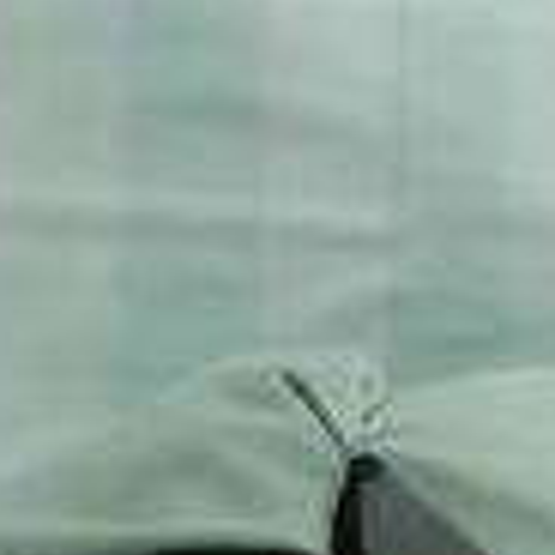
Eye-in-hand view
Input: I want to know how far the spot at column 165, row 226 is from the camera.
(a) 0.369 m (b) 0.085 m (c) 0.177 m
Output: a
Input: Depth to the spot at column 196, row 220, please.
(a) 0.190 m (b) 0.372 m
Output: b
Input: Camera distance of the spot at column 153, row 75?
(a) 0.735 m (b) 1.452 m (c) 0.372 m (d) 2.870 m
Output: c
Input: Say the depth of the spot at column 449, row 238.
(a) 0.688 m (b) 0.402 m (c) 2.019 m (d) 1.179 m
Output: b
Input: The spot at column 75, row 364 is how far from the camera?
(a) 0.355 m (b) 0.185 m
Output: a
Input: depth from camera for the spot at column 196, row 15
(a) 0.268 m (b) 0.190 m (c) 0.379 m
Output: c
